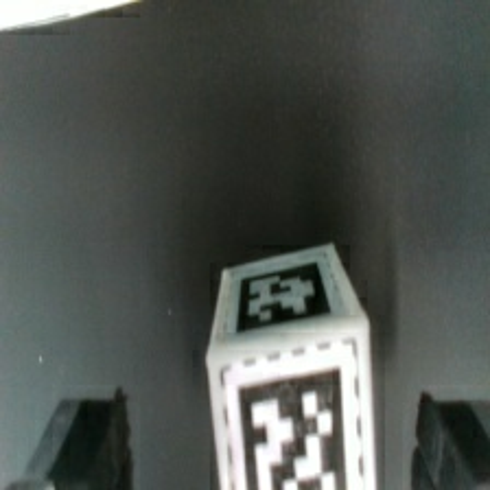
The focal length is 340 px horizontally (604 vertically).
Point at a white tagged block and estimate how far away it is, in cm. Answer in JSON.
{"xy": [289, 355], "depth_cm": 6.6}
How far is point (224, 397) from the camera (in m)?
0.07
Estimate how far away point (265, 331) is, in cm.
7.0
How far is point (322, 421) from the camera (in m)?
0.07
